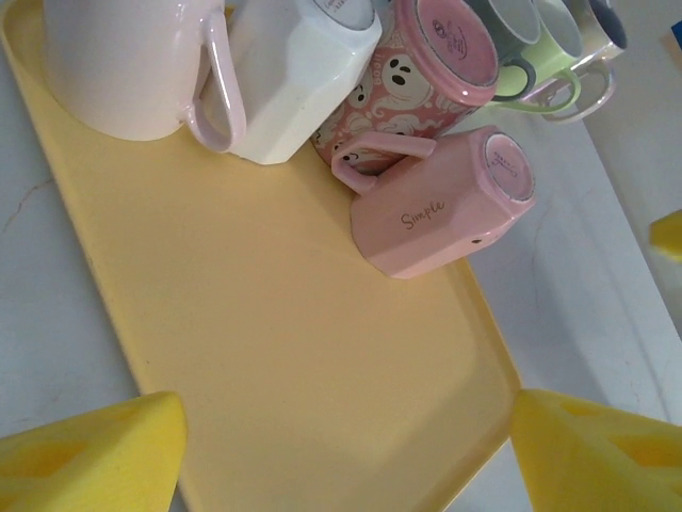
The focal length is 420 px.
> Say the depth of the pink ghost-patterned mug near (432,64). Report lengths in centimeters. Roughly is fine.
Around 24 centimeters.
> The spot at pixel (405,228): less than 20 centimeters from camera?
No.
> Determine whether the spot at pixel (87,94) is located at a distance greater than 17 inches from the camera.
No.
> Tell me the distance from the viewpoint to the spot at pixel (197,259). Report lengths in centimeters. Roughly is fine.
Around 24 centimeters.
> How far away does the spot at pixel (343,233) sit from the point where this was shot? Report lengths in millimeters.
Around 311 millimeters.
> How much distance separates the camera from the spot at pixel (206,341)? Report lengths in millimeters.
Around 233 millimeters.
